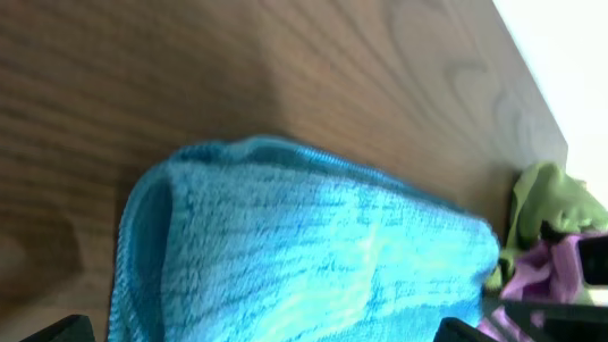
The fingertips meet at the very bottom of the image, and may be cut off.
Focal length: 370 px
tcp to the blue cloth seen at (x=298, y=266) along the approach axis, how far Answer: About 5 cm, forward only.
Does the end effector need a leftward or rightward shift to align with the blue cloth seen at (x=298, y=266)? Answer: It's right for the blue cloth seen at (x=298, y=266).
